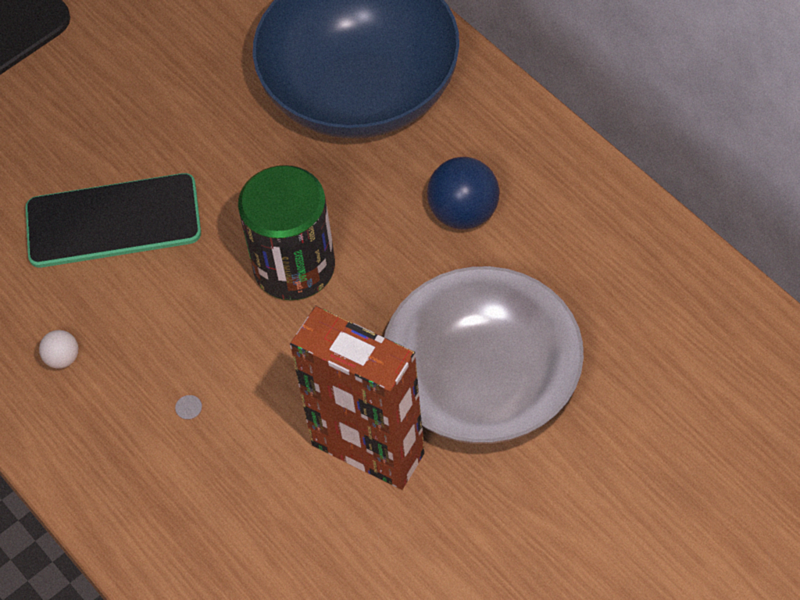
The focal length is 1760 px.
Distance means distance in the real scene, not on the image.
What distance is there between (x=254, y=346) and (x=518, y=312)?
0.762 feet

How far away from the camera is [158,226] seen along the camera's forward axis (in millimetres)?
1599

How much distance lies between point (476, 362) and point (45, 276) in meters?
0.400

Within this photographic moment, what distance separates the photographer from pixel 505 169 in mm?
1621

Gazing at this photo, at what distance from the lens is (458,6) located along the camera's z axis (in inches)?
86.85

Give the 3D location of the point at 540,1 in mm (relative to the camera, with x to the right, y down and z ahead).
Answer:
(162, -344, 2029)

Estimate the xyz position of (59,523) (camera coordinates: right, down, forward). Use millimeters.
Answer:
(-283, 185, 1462)

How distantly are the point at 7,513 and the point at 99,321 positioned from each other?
2.828ft

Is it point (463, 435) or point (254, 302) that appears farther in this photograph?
point (254, 302)

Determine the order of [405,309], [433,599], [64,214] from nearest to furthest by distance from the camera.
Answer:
[433,599] < [405,309] < [64,214]

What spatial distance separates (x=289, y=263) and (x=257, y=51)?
0.240 metres

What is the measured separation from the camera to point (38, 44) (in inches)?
67.59

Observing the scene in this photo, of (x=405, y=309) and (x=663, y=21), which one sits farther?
(x=663, y=21)

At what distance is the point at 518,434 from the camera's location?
4.703 ft

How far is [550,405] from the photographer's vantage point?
4.828 feet

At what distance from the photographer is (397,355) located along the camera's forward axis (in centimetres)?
132.4

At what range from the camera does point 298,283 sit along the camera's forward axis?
1.534 meters
